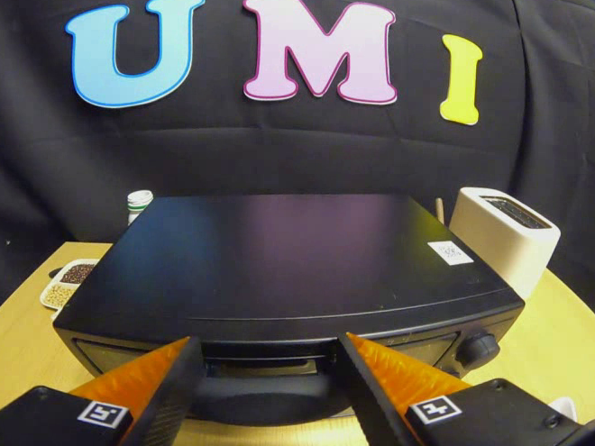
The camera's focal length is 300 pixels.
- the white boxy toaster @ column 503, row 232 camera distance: 0.38 m
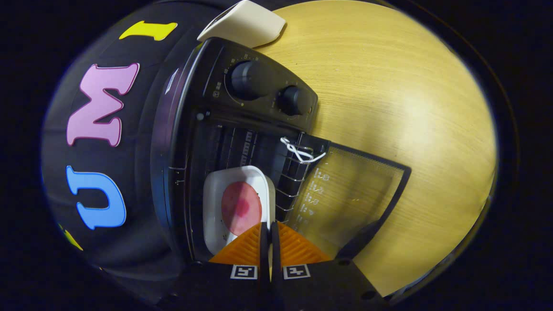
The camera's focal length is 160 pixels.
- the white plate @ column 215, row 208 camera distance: 0.20 m
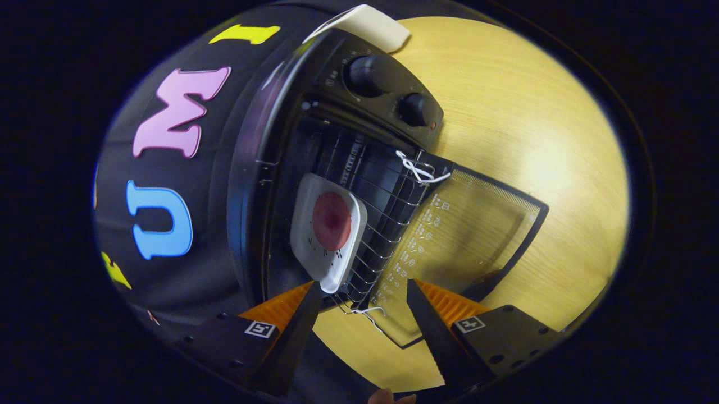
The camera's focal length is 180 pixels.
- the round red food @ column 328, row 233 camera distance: 0.21 m
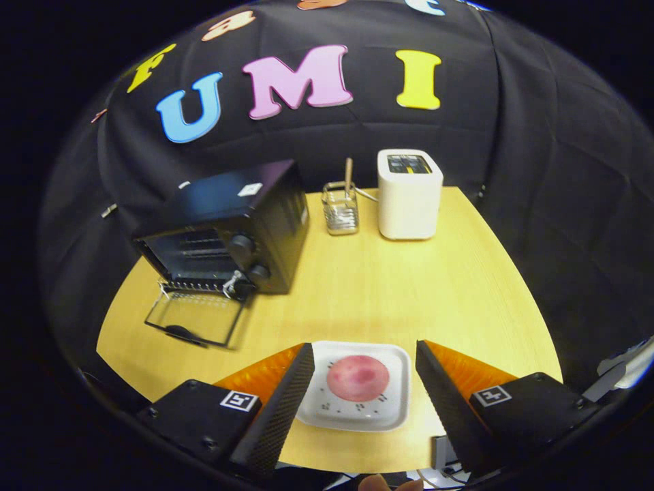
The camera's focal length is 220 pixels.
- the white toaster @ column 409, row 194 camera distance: 0.37 m
